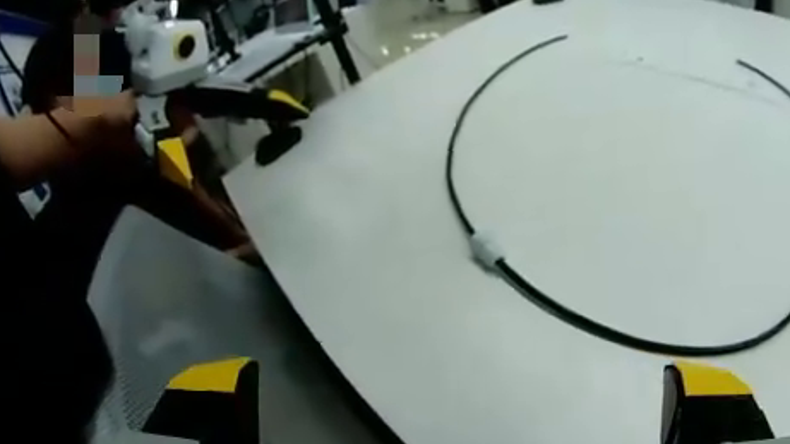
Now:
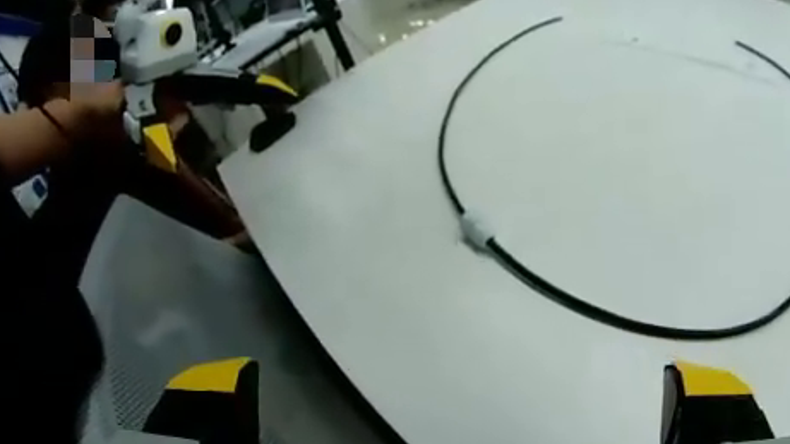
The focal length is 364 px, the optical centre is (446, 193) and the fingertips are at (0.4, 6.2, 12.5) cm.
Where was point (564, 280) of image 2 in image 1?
[571, 299]
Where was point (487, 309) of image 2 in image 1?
[492, 326]
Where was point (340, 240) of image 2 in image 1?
[347, 256]
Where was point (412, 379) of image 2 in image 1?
[418, 392]
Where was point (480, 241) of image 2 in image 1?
[489, 260]
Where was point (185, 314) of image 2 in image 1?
[191, 325]
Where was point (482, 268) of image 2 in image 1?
[490, 286]
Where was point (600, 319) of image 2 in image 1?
[607, 338]
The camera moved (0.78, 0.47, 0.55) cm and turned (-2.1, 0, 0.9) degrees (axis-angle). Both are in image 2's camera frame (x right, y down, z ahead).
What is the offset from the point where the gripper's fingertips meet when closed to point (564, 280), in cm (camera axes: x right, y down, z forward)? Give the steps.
In image 1: (571, 299)
Lens distortion: small
Without the rotation = (571, 299) rotated by (2.1, 0, -0.9) degrees = (571, 283)
Parallax in x = 571 - 564 = 7 px, too small to triangulate
Depth by eye ≈ 24.7 cm
Right of the camera ≈ 8.5 cm
Down from the camera ≈ 6.3 cm
Offset = (right, down, depth) - fingertips = (8.5, 6.3, 24.7) - (0.4, 6.2, 12.5) = (8.1, 0.1, 12.2) cm
If I closed now, would that point be between the fingertips? no
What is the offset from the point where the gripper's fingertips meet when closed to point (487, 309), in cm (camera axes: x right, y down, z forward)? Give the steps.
In image 1: (492, 326)
Lens distortion: small
Without the rotation = (492, 326) rotated by (2.1, 0, -0.9) degrees = (493, 310)
Parallax in x = 493 - 487 = 6 px, too small to triangulate
Depth by eye ≈ 24.8 cm
Right of the camera ≈ 2.9 cm
Down from the camera ≈ 8.3 cm
Offset = (right, down, depth) - fingertips = (2.9, 8.3, 24.8) - (0.4, 6.2, 12.5) = (2.5, 2.1, 12.3) cm
If I closed now, would that point be between the fingertips? no
